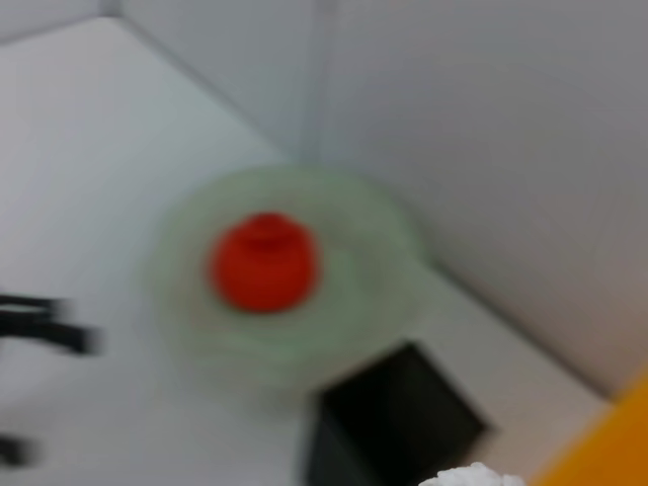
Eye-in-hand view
camera range to the fruit plate at pixel 389,228	52.7 centimeters.
lens-to-pen holder at pixel 395,424 distance	40.5 centimeters.
width of the orange at pixel 265,259 in scene	8.6 centimeters.
depth to the orange at pixel 265,259	47.1 centimeters.
